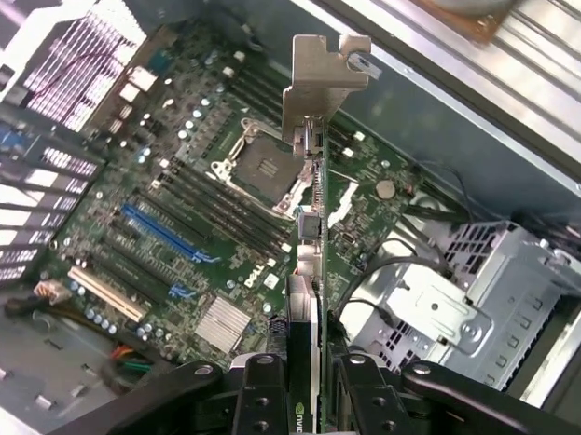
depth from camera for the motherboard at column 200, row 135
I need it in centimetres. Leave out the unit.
38.4
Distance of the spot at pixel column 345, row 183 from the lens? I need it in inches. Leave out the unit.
15.1
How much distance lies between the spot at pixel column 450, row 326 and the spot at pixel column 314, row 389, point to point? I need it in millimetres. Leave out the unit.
214
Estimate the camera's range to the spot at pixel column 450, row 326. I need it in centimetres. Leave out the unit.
30.1
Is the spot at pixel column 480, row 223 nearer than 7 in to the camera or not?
No.
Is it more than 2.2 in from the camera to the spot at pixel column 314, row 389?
Yes.
